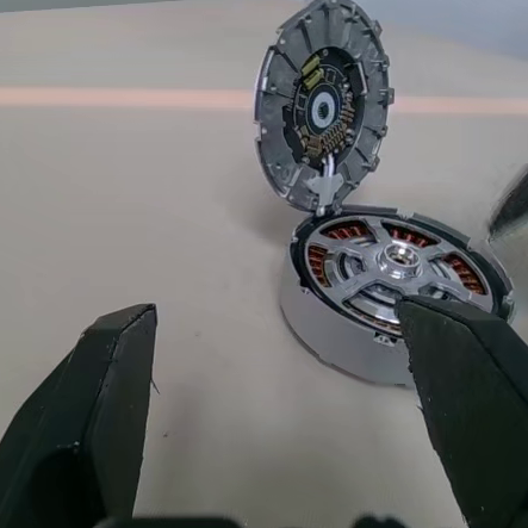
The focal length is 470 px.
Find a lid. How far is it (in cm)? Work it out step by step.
Pixel: (324, 94)
Edges: (296, 206), (348, 0)
Apparent size = √((348 - 296)² + (206 - 0)²) = 212 px
Real size ≈ 8.1 cm
Distance from the camera = focal length × real size / apparent size = 470 × 8.1 / 212 = 18.0 cm
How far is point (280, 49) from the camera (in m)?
0.171
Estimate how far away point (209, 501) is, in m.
0.126
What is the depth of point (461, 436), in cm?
7.7
